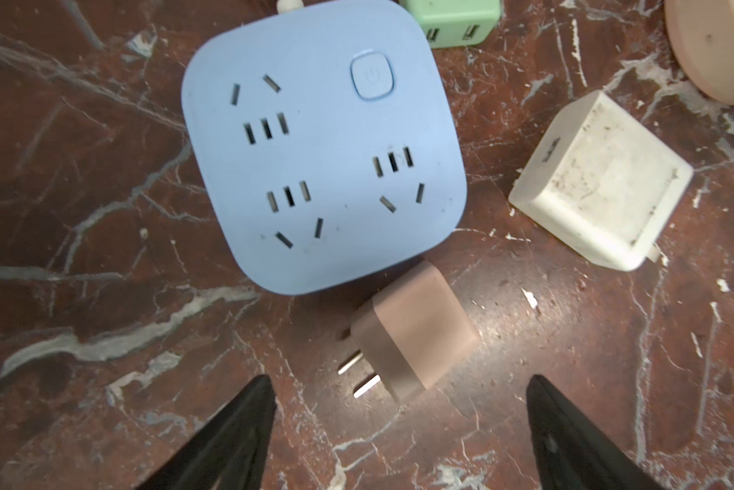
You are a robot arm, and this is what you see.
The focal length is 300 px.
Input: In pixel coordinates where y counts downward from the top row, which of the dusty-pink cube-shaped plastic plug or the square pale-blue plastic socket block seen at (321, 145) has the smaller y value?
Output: The square pale-blue plastic socket block.
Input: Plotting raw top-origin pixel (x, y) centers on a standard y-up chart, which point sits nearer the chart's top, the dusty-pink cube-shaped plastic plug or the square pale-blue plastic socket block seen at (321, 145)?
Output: The dusty-pink cube-shaped plastic plug.
